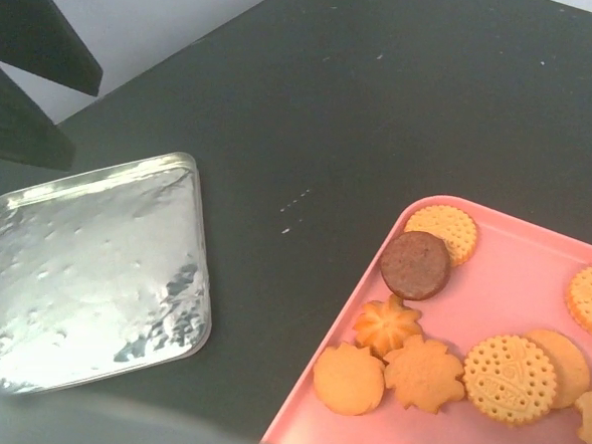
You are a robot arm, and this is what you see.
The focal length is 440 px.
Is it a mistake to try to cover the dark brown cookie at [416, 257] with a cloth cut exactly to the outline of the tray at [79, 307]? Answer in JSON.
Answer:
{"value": "no"}
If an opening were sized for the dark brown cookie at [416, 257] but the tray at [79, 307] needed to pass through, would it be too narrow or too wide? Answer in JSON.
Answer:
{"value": "too narrow"}
